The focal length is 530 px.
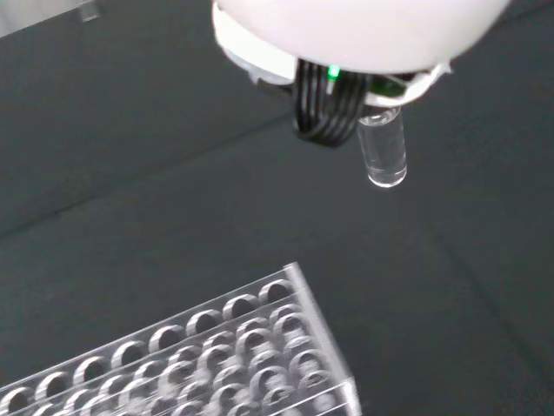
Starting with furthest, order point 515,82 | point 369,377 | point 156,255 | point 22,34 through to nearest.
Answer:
1. point 22,34
2. point 515,82
3. point 156,255
4. point 369,377

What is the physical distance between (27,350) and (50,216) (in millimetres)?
127

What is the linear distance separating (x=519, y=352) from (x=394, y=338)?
0.259 feet

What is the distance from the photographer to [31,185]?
1.684 feet

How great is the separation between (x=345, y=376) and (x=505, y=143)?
0.241 m

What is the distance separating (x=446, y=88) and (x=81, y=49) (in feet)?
1.369

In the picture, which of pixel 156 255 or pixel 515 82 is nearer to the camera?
pixel 156 255

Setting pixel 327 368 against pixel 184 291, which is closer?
pixel 327 368

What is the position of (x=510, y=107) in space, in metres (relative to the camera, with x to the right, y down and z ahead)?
(0.205, -0.089, 0.471)

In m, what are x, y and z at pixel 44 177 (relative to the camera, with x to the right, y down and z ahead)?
(-0.223, -0.030, 0.516)

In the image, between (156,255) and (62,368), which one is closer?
(62,368)

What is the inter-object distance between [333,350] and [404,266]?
0.084 meters

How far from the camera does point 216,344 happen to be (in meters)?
0.385

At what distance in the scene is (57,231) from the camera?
47.4 cm

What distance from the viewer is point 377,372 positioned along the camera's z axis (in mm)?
355

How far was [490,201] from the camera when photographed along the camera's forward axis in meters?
0.417

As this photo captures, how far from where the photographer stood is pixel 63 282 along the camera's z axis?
442mm

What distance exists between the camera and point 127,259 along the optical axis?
44.3 centimetres

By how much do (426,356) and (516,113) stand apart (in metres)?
0.238

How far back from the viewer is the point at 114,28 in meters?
0.647

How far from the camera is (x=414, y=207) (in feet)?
1.398

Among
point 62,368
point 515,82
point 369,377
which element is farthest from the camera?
point 515,82

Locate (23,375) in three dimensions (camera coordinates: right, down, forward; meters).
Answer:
(-0.189, 0.125, 0.400)
